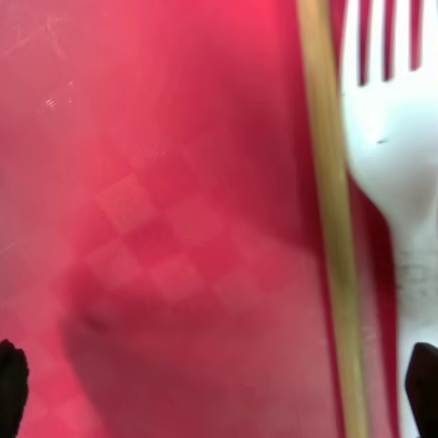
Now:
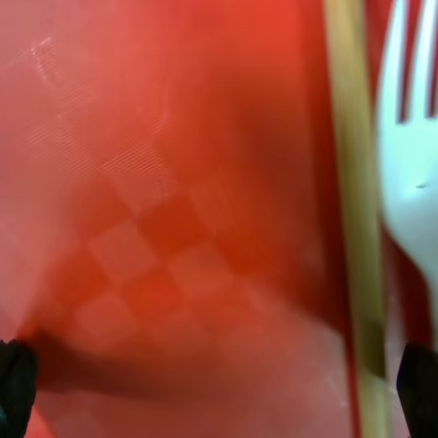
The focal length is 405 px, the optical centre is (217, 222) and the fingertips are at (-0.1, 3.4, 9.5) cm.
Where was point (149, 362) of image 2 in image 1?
[151, 303]
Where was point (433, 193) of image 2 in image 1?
[390, 148]
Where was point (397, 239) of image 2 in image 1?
[362, 187]
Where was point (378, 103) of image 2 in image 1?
[342, 69]
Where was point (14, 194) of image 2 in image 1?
[31, 154]
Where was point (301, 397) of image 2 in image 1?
[285, 333]
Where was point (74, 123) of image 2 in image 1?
[83, 89]
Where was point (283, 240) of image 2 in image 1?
[264, 189]
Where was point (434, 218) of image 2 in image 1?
[392, 169]
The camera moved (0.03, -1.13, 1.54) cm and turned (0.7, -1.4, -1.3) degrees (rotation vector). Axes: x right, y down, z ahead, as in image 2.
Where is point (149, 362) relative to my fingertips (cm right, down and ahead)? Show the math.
Match in image 1: (151, 303)
Lens distortion: small
Without the rotation = (151, 303) rotated by (-0.7, 1.4, 1.3) degrees = (159, 306)
Shift in y = 306 - 362 = -56 px
Pixels from centre = 306 - 222 = 84 px
Depth = (focal length · move down - pixels from centre · move ahead) / shift = (405 · (-1.13) - 84 · 1.54) / (-56) = (-457.65 - 129.36) / (-56) = -587.01 / (-56) = 10.5 cm
Right of the camera = (x - centre x) · depth / focal length = (149 - 217) · 10.5 / 405 = -1.8 cm
Down from the camera = (y - centre y) · depth / focal length = (362 - 222) · 10.5 / 405 = 3.6 cm
From the fingertips = (right, down, depth) - fingertips = (-1.8, 3.6, 10.5) - (-0.1, 3.4, 9.5) = (-1.7, 0.2, 1.0) cm
Between the fingers? maybe
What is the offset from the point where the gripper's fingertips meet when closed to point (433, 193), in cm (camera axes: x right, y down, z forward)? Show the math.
Match in image 1: (390, 148)
Lens distortion: small
Without the rotation = (390, 148) rotated by (-0.7, 1.4, 1.3) degrees = (403, 156)
Shift in y = 156 - 193 = -37 px
Pixels from centre = 156 - 222 = -66 px
Depth = (focal length · move down - pixels from centre · move ahead) / shift = (405 · (-1.13) - (-66) · 1.54) / (-37) = (-457.65 - (-101.64)) / (-37) = -356.01 / (-37) = 9.6 cm
Right of the camera = (x - centre x) · depth / focal length = (433 - 217) · 9.6 / 405 = 5.1 cm
Down from the camera = (y - centre y) · depth / focal length = (193 - 222) · 9.6 / 405 = -0.7 cm
From the fingertips = (right, down, depth) - fingertips = (5.1, -0.7, 9.6) - (-0.1, 3.4, 9.5) = (5.2, -4.1, 0.1) cm
Between the fingers? no
